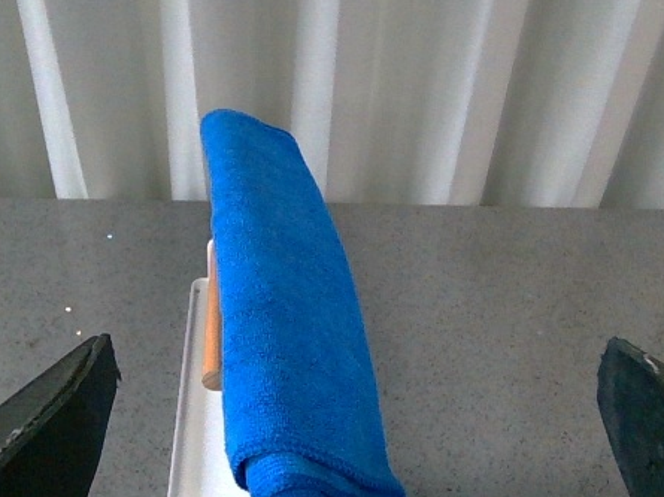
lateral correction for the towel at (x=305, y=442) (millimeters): left by 5
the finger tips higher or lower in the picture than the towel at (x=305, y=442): higher
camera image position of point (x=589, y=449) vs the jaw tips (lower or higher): lower
